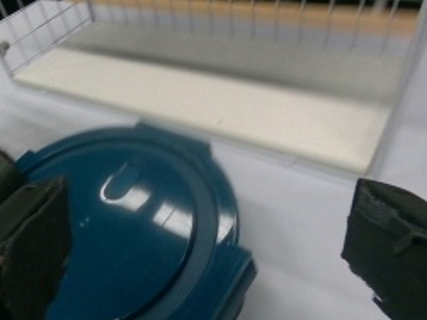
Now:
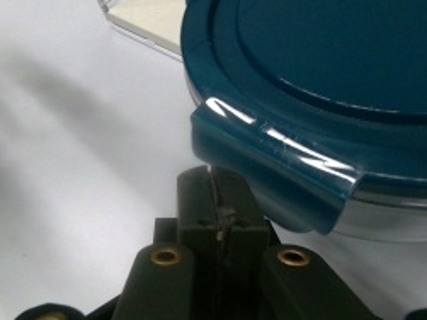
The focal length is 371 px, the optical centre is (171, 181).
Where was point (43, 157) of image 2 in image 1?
out of view
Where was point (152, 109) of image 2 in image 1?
[46, 126]
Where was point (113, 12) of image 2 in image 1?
[17, 77]
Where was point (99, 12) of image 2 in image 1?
[6, 80]
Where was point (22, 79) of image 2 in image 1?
out of view
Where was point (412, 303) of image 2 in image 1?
hidden
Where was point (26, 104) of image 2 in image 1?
out of view
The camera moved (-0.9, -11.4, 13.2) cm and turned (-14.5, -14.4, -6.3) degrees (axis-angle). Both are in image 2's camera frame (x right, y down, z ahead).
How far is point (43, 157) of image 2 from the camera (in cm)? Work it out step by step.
Match in image 1: out of view, so can't triangulate
Depth by eye: about 24.2 cm
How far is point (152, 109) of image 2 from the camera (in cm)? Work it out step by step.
Match in image 1: (46, 126)
Lens distortion: small
Without the rotation = (46, 126) rotated by (14.5, 14.4, 6.3) degrees = (151, 20)
Shift in y = 20 - 109 = -89 px
Pixels from centre = 20 - 181 = -161 px
Depth = (focal length * move down - pixels from centre * move ahead) / shift = (371 * (-11.4) - (-161) * 13.2) / (-89) = (-4229.4 - (-2125.2)) / (-89) = -2104.2 / (-89) = 23.6 cm
